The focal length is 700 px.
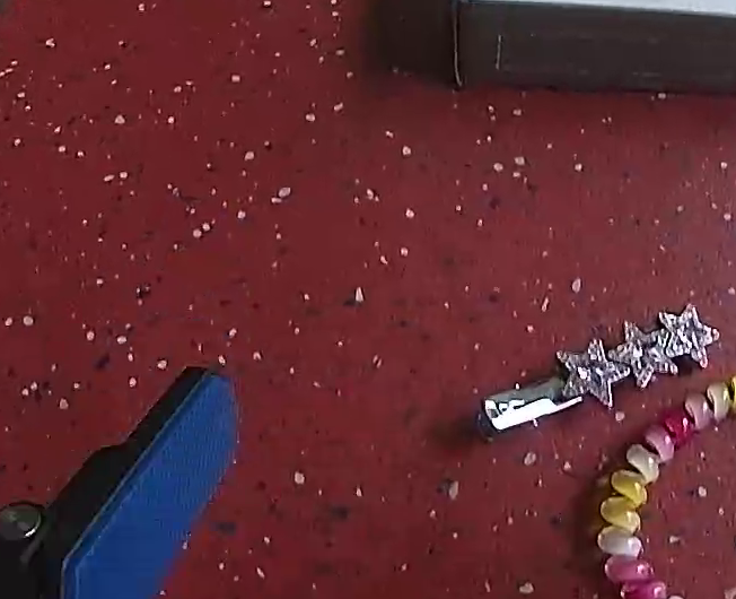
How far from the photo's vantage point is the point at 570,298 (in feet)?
0.57

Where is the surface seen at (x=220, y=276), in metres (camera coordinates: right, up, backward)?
(-0.041, 0.005, -0.189)

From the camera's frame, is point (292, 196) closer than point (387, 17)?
Yes

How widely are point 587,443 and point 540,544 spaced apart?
27mm

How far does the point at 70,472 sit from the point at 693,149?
0.655 feet

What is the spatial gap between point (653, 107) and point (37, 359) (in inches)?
7.90

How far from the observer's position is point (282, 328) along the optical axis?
0.18 m

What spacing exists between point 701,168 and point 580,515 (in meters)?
0.11

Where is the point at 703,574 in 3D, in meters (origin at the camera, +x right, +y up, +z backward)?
(0.071, -0.066, -0.136)

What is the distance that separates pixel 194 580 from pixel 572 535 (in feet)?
0.29

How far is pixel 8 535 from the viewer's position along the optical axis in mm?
77

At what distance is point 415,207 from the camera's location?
0.627 feet

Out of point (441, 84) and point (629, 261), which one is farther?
point (441, 84)

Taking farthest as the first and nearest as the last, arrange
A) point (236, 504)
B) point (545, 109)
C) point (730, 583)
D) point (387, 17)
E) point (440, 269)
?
1. point (387, 17)
2. point (545, 109)
3. point (440, 269)
4. point (236, 504)
5. point (730, 583)

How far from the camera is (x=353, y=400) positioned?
0.17 meters

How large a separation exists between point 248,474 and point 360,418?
0.101ft

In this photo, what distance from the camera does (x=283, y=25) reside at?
234 millimetres

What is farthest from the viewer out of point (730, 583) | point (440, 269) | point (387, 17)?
point (387, 17)

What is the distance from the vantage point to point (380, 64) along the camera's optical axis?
8.61 inches

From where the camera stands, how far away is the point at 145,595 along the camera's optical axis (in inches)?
3.46

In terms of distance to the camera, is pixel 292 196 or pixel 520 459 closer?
pixel 520 459

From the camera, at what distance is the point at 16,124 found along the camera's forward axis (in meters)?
0.23

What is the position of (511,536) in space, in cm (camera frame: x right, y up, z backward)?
(3.0, -5.4, -14.8)
